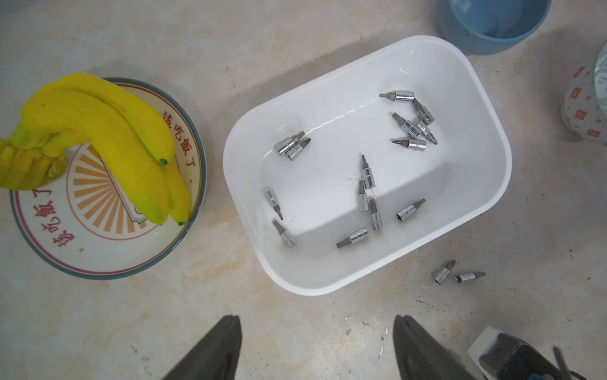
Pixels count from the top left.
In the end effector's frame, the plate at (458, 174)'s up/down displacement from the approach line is 0.4 cm up.
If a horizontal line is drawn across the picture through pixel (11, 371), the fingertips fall above it.
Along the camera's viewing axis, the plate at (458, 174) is 23.3 cm out.
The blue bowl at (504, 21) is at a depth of 24.4 cm.
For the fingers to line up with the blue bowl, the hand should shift 22.6 cm to the right.
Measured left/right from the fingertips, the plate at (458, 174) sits 16.5 cm to the right.
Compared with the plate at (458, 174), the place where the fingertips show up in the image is lower.
